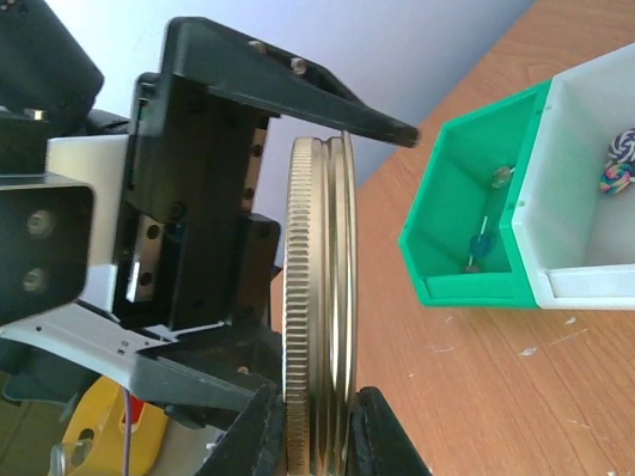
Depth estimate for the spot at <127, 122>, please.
~22.9 cm
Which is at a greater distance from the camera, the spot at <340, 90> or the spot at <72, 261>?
the spot at <340, 90>
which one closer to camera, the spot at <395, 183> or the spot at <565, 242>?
the spot at <565, 242>
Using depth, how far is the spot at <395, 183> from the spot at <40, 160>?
~56.2 cm
